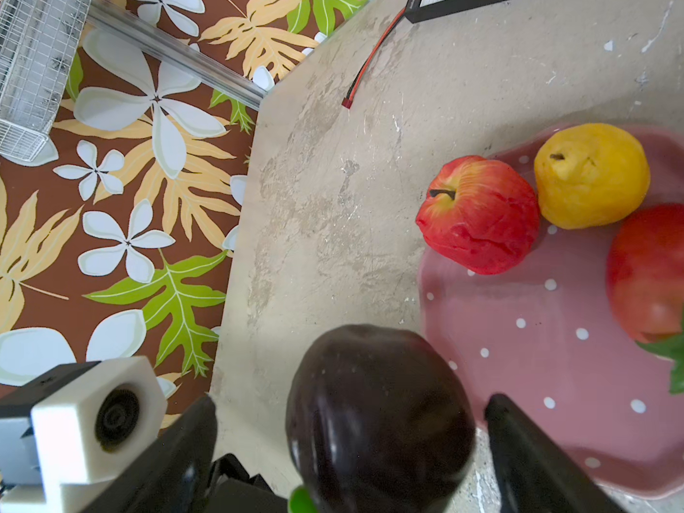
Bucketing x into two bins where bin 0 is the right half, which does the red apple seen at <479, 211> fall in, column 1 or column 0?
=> Column 0.
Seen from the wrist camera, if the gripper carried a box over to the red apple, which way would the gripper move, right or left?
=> Right.
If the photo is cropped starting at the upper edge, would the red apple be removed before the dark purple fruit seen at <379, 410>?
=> Yes.
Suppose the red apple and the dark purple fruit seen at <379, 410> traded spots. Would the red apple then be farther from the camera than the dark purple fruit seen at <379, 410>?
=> No.
